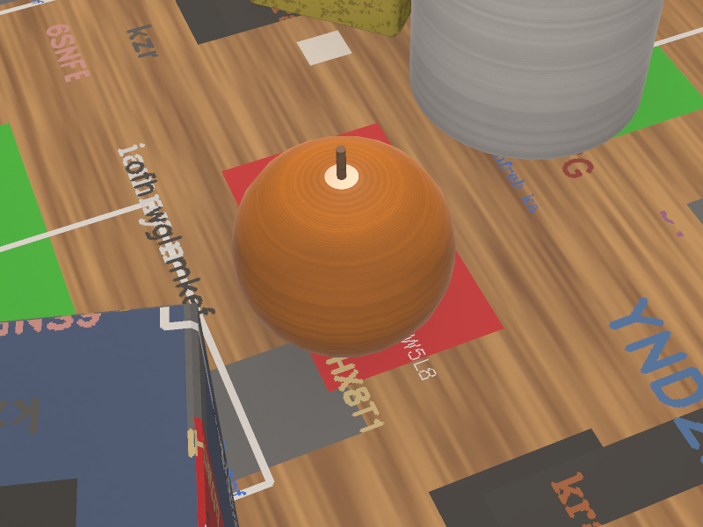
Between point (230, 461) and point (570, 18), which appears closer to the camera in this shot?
point (230, 461)

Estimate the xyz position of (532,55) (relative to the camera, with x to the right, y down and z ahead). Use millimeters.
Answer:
(53, -61, 364)

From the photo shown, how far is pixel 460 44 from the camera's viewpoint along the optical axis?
0.373 m

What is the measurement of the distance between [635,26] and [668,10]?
3.29 inches

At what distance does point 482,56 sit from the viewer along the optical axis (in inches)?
14.57

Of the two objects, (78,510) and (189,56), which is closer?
(78,510)

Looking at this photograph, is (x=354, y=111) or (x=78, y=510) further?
(x=354, y=111)

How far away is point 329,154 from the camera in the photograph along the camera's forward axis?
1.064ft

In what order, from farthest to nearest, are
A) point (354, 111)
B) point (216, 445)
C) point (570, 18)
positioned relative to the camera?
point (354, 111) → point (570, 18) → point (216, 445)

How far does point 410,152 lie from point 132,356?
0.262 metres

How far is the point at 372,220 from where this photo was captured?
31.2 centimetres

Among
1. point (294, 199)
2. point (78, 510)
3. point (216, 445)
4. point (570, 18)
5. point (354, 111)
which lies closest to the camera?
point (78, 510)

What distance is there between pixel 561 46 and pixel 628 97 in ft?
0.146

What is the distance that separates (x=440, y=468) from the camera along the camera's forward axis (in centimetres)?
32.8

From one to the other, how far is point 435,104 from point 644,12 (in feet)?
0.239

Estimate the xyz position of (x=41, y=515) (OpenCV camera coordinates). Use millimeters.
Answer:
(-33, 27, 134)

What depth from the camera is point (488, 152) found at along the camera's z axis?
399 millimetres

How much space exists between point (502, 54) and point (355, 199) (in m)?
0.082

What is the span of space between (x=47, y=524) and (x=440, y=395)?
0.217 meters

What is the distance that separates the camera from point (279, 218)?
316 mm

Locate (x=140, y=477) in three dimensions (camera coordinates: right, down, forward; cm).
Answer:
(-2.3, 2.4, 13.6)

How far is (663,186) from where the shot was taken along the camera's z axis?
390 mm

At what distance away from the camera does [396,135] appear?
405 mm
